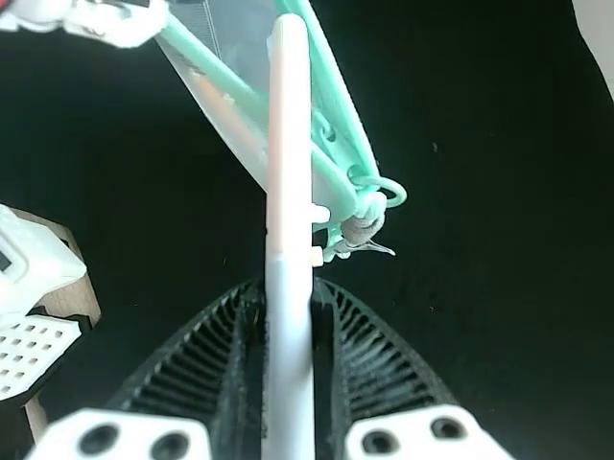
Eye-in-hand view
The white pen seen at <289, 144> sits 13.3 cm from the camera.
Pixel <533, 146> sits 42.0 cm from the camera.
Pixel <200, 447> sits 7.3 cm from the camera.
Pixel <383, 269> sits 36.1 cm from the camera.
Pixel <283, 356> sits 12.5 cm from the camera.
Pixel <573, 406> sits 37.4 cm from the camera.
